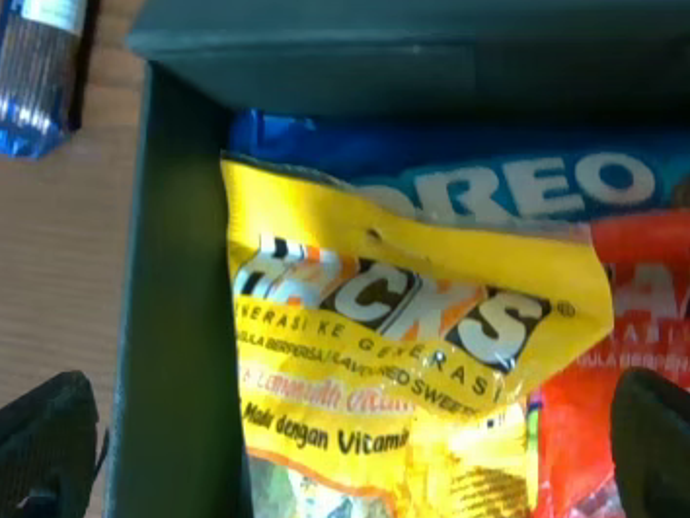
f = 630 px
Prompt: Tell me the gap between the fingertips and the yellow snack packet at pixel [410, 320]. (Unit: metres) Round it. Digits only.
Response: 0.05

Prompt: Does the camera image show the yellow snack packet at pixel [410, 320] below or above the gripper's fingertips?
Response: above

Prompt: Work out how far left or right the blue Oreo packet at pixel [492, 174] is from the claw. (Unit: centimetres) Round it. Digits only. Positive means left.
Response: -4

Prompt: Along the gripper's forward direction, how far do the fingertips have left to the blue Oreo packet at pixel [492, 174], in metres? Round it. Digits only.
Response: 0.07

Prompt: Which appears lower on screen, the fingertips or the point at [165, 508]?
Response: the point at [165, 508]

